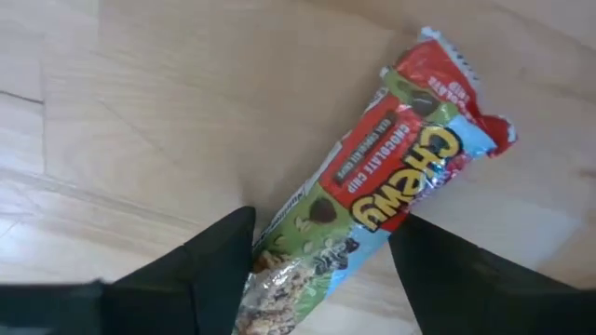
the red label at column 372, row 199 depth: 82 mm
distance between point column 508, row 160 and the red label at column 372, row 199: 46 mm
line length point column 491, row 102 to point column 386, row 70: 32 mm
